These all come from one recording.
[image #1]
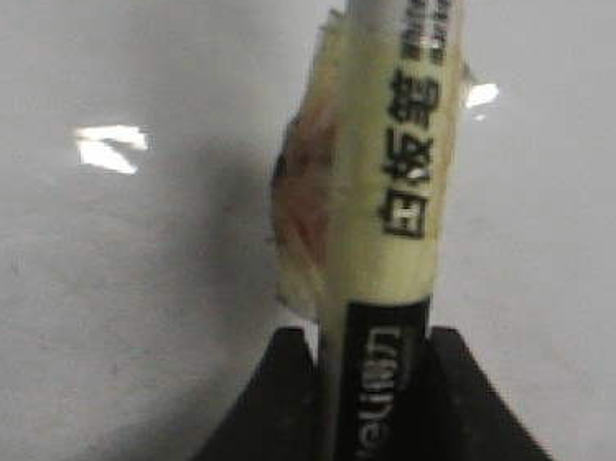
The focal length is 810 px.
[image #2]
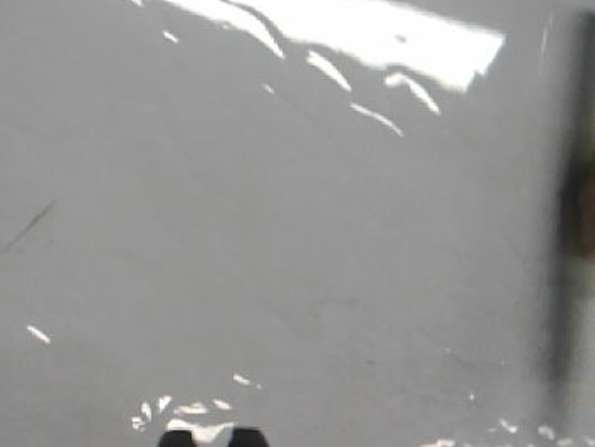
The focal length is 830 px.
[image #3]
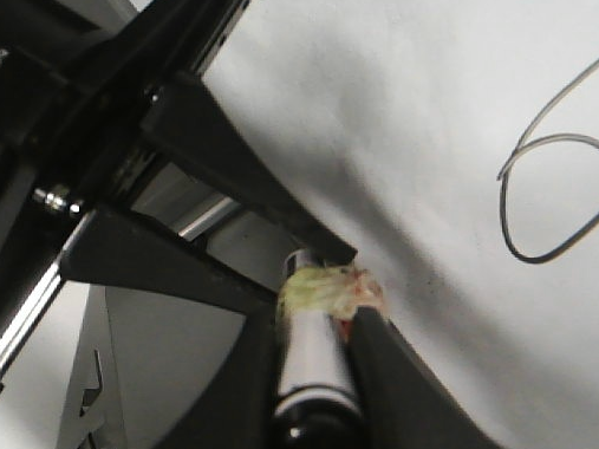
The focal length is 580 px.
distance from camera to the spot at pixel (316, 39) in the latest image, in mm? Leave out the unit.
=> 303
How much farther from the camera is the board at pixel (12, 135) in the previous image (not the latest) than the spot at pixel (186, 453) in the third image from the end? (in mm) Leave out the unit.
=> 57
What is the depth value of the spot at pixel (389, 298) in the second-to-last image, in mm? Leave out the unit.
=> 234
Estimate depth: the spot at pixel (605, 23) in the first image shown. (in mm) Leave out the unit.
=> 169
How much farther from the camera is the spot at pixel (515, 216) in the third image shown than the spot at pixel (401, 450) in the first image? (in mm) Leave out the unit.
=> 120
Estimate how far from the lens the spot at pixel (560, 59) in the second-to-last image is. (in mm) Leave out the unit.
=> 270
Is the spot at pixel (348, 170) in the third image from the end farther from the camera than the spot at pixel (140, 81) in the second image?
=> no
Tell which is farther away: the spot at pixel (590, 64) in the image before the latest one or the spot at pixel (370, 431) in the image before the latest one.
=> spot at pixel (590, 64) in the image before the latest one
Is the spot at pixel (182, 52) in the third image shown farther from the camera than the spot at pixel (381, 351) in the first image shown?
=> yes
